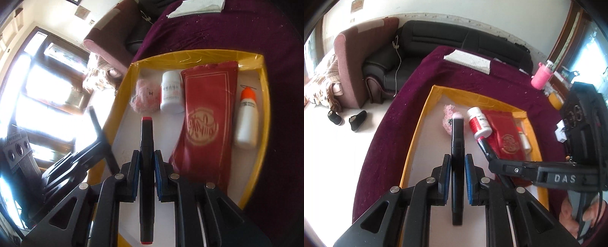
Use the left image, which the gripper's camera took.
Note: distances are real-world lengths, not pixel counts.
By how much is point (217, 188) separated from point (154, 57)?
0.665ft

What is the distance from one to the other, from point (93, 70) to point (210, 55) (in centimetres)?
215.7

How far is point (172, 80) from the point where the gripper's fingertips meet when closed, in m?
0.10

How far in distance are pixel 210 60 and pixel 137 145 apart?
6.75 inches

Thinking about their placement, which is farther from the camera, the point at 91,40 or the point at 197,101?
the point at 91,40

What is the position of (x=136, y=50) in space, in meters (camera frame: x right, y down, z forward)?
(-0.111, -0.804, 1.069)

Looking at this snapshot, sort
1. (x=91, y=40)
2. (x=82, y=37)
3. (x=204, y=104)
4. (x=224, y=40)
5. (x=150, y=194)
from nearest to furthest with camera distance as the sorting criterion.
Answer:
1. (x=150, y=194)
2. (x=204, y=104)
3. (x=224, y=40)
4. (x=91, y=40)
5. (x=82, y=37)

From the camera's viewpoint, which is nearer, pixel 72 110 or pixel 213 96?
pixel 213 96

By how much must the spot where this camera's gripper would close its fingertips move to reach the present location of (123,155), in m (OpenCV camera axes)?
(-0.044, 0.018, 0.076)

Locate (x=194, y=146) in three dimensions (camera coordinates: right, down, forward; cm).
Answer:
(5.0, 2.2, 11.3)

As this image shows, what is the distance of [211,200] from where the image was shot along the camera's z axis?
2.09 inches

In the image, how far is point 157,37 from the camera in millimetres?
253

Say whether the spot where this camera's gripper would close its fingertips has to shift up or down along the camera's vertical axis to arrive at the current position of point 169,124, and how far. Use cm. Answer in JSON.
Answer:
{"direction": "up", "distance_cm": 3.8}

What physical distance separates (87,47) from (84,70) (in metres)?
1.94

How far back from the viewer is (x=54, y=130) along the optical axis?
219.2 cm

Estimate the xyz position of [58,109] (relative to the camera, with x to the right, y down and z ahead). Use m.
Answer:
(-2.080, -0.361, 2.165)

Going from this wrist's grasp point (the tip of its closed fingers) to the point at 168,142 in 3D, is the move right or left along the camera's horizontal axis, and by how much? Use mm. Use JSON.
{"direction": "right", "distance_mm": 28}

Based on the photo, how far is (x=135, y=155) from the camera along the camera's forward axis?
11.0cm

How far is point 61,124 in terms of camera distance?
2.31 m

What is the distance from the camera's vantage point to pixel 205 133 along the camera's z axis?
10.7cm

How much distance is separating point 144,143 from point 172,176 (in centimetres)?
5.1

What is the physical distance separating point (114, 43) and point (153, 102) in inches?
46.39

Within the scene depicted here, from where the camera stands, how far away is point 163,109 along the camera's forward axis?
16.0cm

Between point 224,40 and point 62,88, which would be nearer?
point 224,40

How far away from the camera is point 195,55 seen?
0.14 m

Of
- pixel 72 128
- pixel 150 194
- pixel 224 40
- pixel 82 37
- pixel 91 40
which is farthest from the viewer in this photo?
pixel 72 128

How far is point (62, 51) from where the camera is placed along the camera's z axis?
1908 mm
